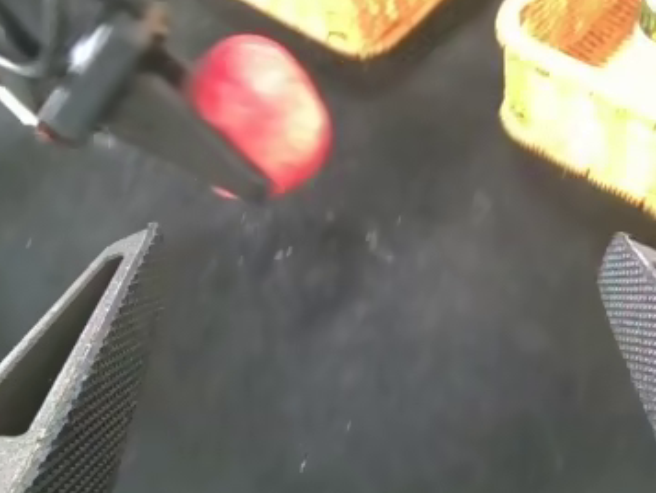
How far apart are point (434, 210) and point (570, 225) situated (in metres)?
0.073

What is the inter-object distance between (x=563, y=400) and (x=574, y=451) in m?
0.023

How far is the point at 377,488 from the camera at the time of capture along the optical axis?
0.883 ft

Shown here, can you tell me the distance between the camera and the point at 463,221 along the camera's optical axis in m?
0.329

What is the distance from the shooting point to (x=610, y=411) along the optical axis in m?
0.257

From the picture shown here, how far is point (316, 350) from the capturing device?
1.030 feet

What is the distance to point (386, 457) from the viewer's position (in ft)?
0.904

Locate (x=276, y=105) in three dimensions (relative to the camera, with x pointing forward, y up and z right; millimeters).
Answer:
(271, 62, -23)

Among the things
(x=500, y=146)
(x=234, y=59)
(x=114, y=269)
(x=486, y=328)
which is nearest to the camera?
(x=114, y=269)

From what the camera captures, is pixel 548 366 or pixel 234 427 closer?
pixel 548 366

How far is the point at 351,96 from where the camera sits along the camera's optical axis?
40.1 centimetres

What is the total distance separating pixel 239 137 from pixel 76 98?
0.069 metres

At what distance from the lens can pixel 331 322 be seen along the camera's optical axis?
1.050 ft

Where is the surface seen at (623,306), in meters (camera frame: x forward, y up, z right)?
(0.124, -0.013, 0.063)

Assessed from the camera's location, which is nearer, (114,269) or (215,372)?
(114,269)

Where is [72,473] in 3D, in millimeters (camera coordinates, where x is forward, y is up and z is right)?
(87, -34, -38)

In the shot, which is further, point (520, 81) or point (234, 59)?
point (520, 81)

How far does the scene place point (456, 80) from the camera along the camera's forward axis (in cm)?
38.2

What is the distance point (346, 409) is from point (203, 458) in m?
0.079

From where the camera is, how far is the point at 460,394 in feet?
0.920

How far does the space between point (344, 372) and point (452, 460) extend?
7.0 cm

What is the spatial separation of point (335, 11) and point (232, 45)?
0.143 meters

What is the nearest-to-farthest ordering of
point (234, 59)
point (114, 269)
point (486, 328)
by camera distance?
point (114, 269)
point (234, 59)
point (486, 328)
